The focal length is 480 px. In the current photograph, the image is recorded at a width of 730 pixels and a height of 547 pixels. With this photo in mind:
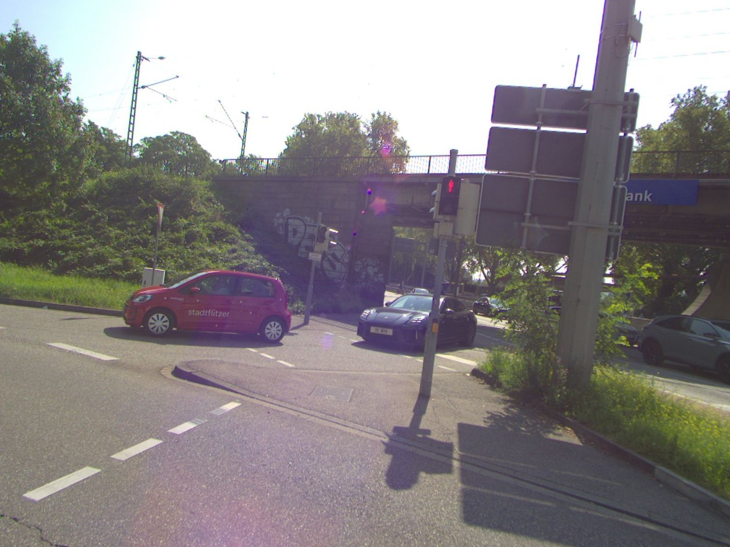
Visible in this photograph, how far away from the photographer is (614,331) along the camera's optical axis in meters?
7.41

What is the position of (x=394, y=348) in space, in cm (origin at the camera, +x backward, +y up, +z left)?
(-1255, -187, -74)

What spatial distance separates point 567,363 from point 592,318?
74cm

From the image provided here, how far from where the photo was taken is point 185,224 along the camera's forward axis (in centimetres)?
2118

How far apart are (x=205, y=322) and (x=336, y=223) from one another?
1554 cm

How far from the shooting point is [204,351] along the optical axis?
8551 millimetres

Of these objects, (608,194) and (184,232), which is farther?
(184,232)

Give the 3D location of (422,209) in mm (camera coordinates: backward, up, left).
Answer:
(-27168, 3411, -3190)

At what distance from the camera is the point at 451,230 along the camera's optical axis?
704cm

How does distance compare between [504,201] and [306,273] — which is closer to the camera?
[504,201]

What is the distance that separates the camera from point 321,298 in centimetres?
2156

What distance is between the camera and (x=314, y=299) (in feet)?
61.6

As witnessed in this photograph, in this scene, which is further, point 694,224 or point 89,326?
point 694,224

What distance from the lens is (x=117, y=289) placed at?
1413cm

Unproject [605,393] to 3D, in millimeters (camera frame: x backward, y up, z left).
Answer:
(-6717, -1571, -3253)

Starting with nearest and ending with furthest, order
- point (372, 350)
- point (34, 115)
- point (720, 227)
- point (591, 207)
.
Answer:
point (591, 207)
point (372, 350)
point (34, 115)
point (720, 227)

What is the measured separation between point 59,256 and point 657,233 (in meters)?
28.5

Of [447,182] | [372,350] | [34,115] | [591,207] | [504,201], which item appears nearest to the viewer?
[447,182]

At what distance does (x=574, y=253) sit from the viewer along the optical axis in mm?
7565

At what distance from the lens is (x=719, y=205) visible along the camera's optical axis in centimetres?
1888

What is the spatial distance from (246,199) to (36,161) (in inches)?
493

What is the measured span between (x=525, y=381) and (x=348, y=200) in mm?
18079

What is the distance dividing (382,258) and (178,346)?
1592cm
